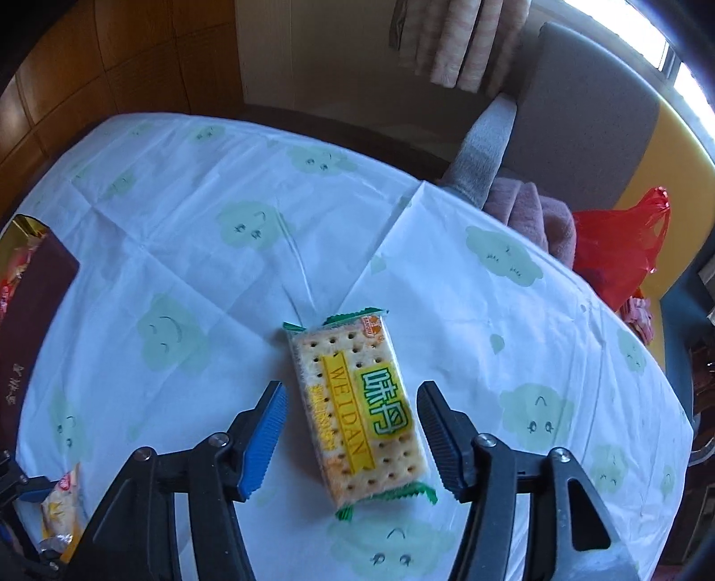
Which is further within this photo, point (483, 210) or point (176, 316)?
point (483, 210)

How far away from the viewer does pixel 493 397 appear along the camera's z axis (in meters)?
0.141

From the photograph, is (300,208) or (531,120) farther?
(531,120)

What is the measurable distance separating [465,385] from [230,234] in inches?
7.33

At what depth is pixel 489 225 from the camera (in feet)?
0.654

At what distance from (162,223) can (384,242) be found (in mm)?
182

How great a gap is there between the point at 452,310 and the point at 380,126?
119.5 cm

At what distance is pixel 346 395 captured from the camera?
123mm

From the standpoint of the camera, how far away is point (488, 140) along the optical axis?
322 millimetres

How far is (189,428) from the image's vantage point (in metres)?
0.123

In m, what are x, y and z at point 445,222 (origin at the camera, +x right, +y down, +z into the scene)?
(0.073, -0.069, 0.196)

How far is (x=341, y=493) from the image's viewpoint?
0.103m

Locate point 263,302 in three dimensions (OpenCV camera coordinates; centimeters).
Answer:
(-5.3, -0.6, 15.9)

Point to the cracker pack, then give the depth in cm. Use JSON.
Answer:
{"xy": [358, 411], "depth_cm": 12.0}

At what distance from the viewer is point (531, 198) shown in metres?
0.340

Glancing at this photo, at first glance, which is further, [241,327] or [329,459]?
[241,327]

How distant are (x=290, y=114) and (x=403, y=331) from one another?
1537mm

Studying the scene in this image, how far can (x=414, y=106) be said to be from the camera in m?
0.860
